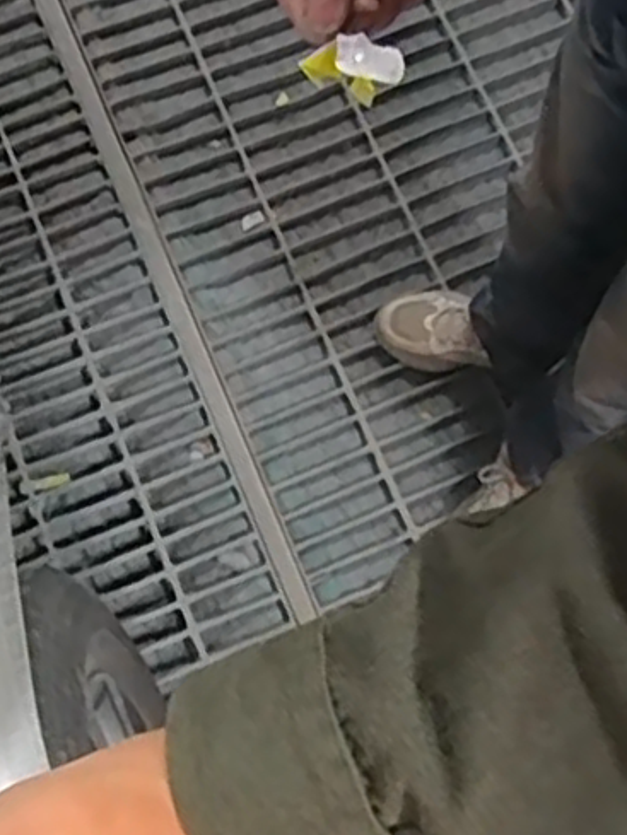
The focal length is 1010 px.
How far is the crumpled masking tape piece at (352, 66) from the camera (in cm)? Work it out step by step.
Endpoints: (315, 50), (397, 86)
Real size ≈ 3.7 cm
Size in pixels = √((397 − 315)² + (86 − 50)²) = 90 px
Depth = focal length × real size ÷ size in pixels = 1010 × 3.7 ÷ 90 = 41.5 cm
